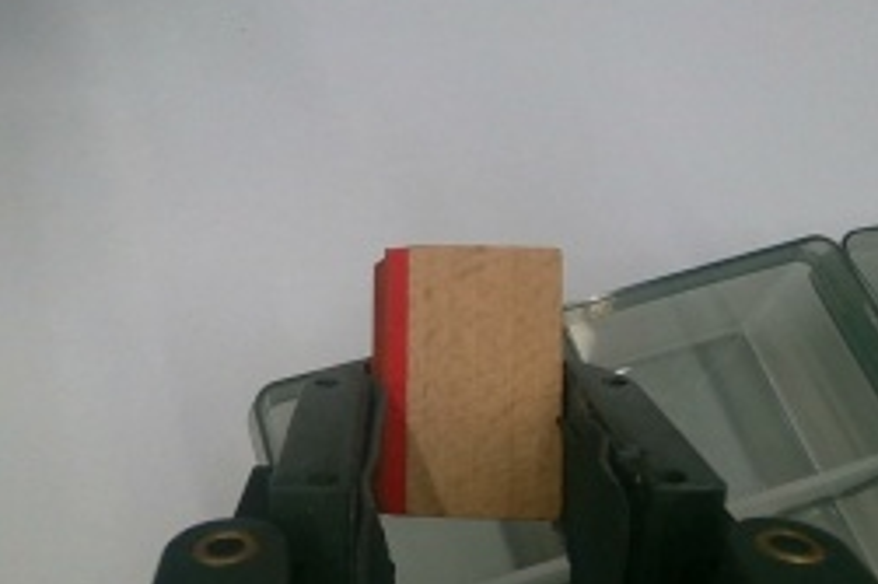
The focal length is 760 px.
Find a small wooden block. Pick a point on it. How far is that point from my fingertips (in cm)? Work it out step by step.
Where the fingertips would meet: pixel (461, 418), depth: about 11.2 cm
Small wooden block: pixel (466, 354), depth: about 8.4 cm
Forward = object depth - fingertip depth = 8.4 - 11.2 = -2.8 cm
Right of the fingertips: about -0.2 cm
Down from the fingertips: about -0.9 cm
Total distance = sqrt(forward^2 + right^2 + down^2) = sqrt((-2.8)^2 + (-0.2)^2 + (-0.9)^2) = 2.9 cm
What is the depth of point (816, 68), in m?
0.24
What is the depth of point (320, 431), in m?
0.08
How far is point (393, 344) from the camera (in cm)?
8.5
